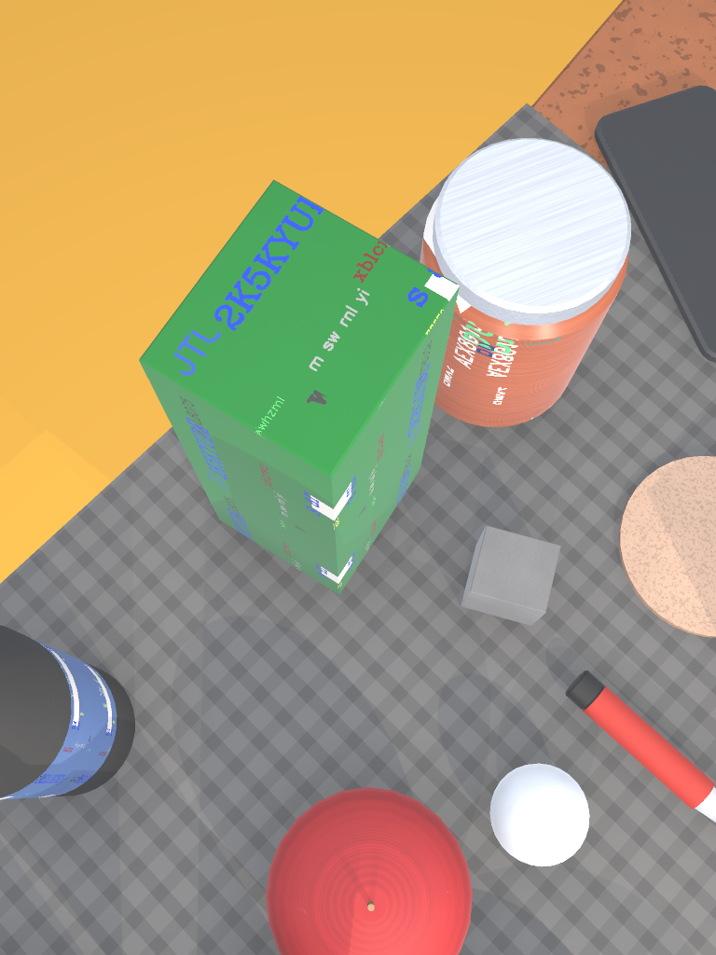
| real distance the marker at pixel (x=643, y=743) to the box at pixel (x=305, y=380) | 0.258 m. |
| depth diff the marker at pixel (x=643, y=743) - the box at pixel (x=305, y=380) | 0.153 m. |
| the surface at (x=475, y=248) depth estimate | 0.408 m. |
| distance camera to the surface at (x=241, y=200) | 1.429 m. |
| distance from camera to the ball at pixel (x=540, y=814) | 0.435 m. |
